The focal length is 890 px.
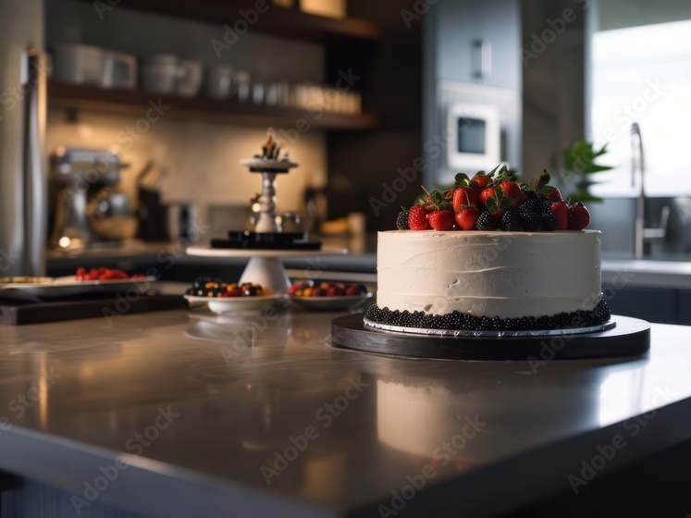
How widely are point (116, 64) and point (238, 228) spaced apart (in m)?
1.17

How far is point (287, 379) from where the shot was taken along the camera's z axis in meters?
1.11

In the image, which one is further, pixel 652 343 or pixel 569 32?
pixel 569 32

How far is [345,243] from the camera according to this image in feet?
14.9

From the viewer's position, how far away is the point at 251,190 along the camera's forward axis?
487 cm

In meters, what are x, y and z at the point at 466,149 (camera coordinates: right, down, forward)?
(0.67, -0.61, 4.93)

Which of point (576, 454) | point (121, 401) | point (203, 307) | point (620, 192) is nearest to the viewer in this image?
point (576, 454)

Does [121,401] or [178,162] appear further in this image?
[178,162]

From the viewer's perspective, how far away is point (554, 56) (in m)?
4.16

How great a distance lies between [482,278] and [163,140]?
3.38 meters

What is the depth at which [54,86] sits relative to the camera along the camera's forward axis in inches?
144

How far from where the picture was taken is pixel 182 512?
70cm

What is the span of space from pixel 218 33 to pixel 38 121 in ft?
4.63

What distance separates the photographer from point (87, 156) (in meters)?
4.05

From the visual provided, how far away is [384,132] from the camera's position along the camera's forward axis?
4900 millimetres

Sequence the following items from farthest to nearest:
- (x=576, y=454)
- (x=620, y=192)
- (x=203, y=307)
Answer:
1. (x=620, y=192)
2. (x=203, y=307)
3. (x=576, y=454)

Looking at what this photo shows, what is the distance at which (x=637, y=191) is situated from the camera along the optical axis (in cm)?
383

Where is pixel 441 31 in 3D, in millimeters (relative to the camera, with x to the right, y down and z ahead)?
(507, -1195, 4696)

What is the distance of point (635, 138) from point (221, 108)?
191 centimetres

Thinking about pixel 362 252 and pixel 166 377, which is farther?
pixel 362 252

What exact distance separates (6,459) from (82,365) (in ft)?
1.19

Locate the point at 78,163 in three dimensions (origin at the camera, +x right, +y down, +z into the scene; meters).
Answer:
(-1.20, -0.43, 4.03)

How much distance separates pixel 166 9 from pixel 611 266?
2461 mm
